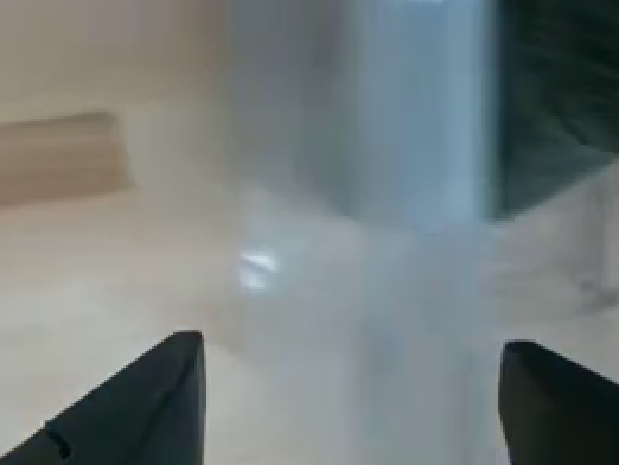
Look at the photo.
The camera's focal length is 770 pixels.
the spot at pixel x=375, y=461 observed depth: 25.9 cm.
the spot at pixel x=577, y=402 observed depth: 8.5 cm.
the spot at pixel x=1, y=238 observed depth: 20.8 cm.
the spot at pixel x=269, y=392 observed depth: 24.2 cm.
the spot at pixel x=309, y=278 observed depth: 24.2 cm.
